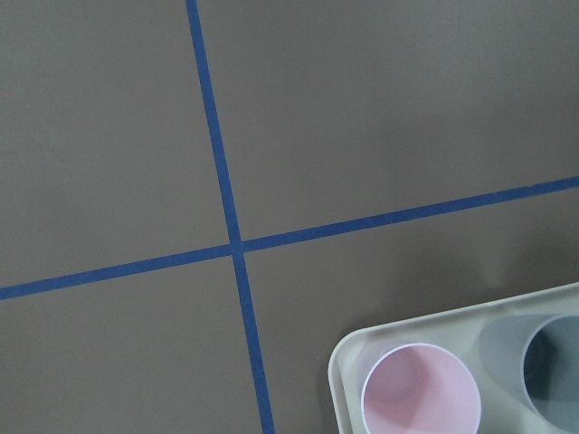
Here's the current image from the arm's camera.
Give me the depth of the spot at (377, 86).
38.5 centimetres
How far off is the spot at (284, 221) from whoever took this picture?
36.7 centimetres
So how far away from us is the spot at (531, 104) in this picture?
38.6 centimetres
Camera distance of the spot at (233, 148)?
37.5 centimetres
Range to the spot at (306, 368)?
34.9 centimetres
